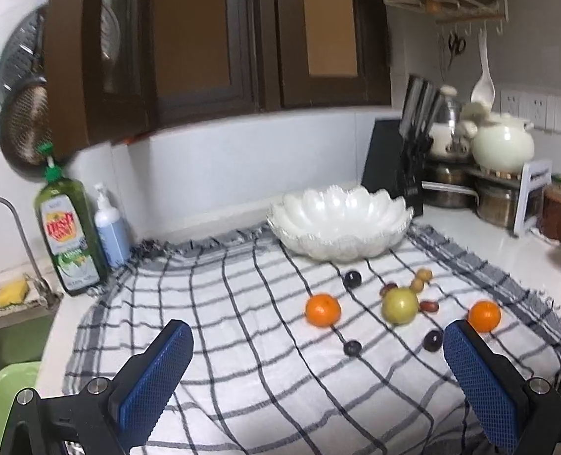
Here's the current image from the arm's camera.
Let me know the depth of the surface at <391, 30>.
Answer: 72.4 cm
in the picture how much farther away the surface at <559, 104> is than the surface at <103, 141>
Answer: 10.2 cm
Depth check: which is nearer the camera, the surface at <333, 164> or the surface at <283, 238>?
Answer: the surface at <283, 238>
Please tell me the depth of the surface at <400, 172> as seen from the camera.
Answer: 61.6 cm
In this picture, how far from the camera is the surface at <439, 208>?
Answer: 70.6 cm
